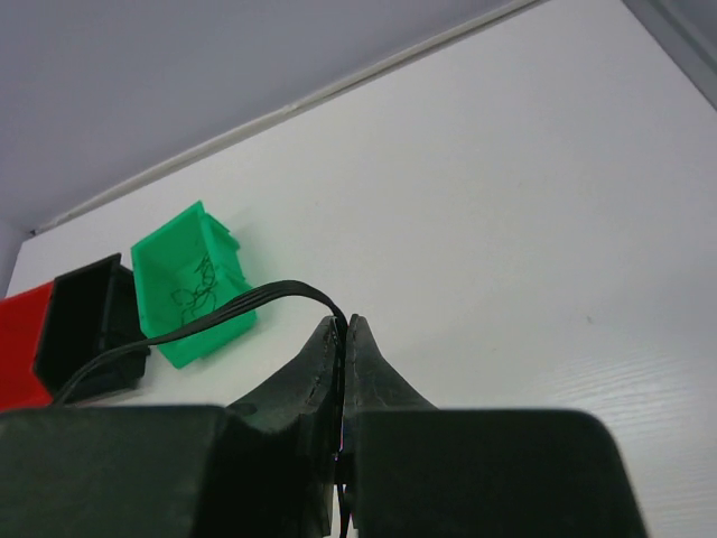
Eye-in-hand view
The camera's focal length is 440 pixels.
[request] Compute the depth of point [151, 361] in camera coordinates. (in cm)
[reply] About 59.5 centimeters.
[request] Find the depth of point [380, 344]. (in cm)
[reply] About 47.6 centimeters.
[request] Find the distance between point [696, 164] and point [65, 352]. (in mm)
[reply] About 784 millimeters.
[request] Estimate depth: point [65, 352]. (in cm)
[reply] About 59.8 centimeters.
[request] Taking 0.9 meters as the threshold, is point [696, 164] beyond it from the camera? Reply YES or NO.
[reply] NO.
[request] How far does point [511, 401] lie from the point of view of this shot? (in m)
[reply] About 0.401 meters.
